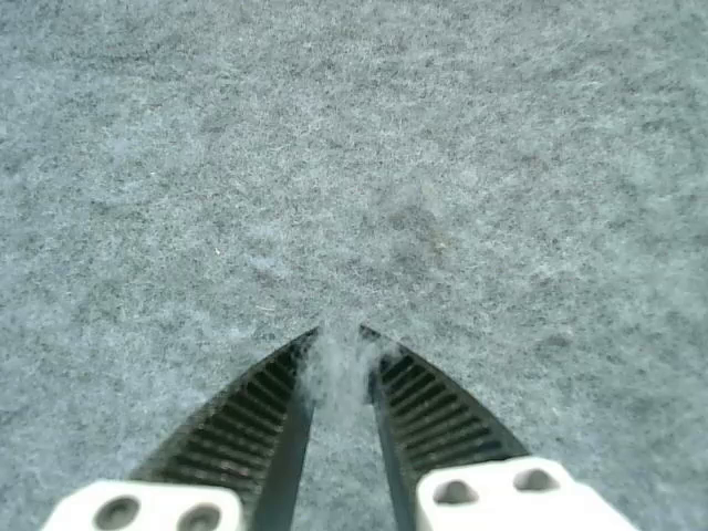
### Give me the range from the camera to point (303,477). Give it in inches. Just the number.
5.7

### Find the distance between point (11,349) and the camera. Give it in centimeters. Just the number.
16.3

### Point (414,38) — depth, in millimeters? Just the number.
180

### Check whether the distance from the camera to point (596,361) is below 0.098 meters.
No.

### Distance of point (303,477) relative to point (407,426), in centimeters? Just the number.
5.9

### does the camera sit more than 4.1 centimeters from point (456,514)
Yes.

